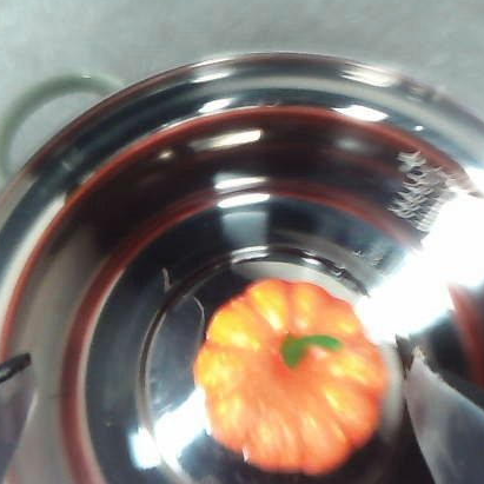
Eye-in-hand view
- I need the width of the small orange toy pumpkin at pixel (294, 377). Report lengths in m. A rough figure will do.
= 0.07
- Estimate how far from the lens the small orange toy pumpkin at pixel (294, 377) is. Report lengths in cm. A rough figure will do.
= 20
